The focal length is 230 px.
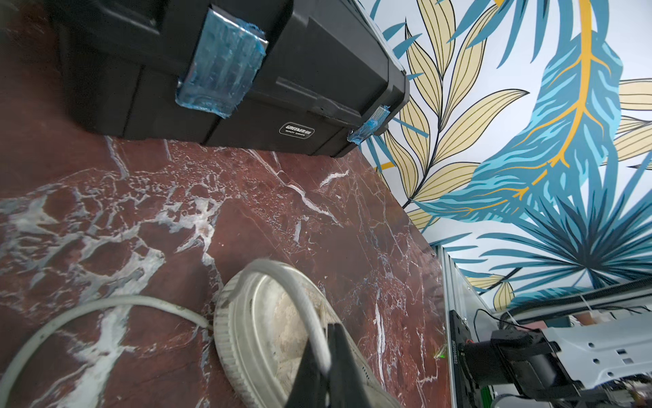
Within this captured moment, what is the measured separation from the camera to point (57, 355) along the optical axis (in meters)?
0.126

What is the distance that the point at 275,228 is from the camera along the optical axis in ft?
0.906

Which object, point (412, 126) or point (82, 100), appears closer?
point (82, 100)

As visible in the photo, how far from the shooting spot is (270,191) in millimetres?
300

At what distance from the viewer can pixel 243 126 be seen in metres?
0.253

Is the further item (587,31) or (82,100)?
(587,31)

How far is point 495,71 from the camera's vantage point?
48.0 centimetres

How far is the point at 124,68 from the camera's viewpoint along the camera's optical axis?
0.481ft

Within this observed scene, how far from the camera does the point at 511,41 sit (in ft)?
1.485

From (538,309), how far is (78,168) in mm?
998

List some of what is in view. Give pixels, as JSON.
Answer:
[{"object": "beige lace", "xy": [303, 293]}]

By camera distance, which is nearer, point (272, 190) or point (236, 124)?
point (236, 124)

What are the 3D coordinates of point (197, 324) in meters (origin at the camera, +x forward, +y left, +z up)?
(0.176, 0.099, -0.088)

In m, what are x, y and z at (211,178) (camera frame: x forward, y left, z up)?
(0.246, 0.122, 0.025)

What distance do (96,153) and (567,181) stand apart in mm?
805

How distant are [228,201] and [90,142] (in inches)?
4.50

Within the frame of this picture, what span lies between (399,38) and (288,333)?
0.594 meters

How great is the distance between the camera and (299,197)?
0.335 m
